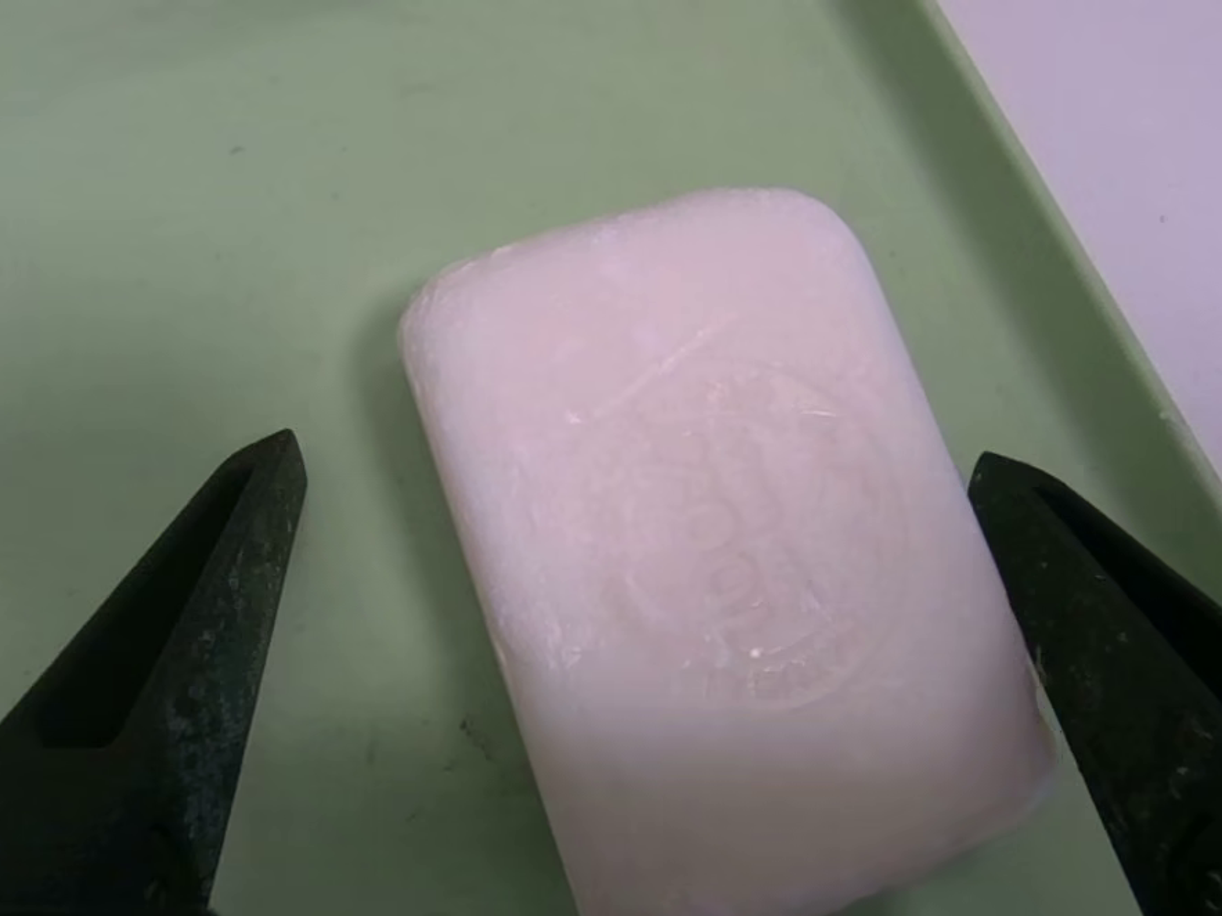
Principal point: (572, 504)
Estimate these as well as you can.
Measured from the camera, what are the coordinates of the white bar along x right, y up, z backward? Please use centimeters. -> [1.6, -0.7, -9.9]
